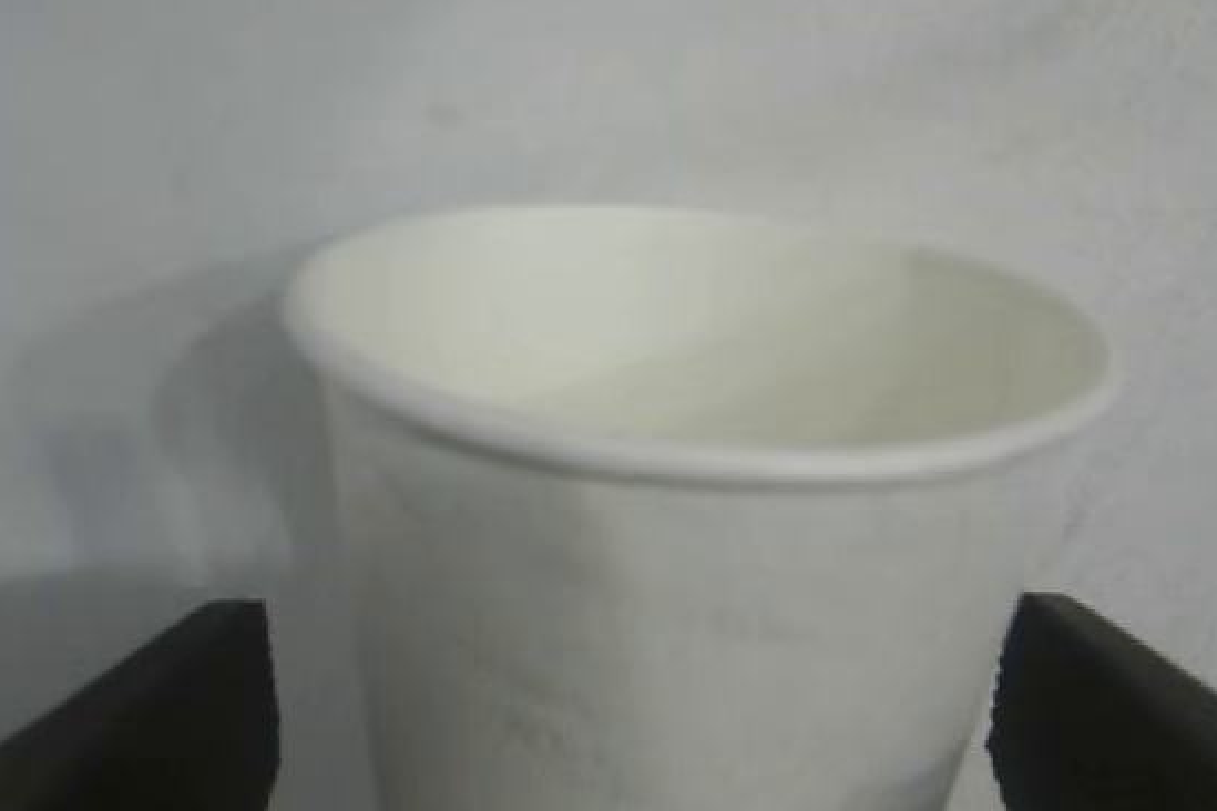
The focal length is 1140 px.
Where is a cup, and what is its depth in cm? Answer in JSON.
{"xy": [701, 484], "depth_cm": 7.0}
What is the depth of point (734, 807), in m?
0.083
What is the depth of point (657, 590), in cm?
7.4
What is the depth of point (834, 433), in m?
0.133
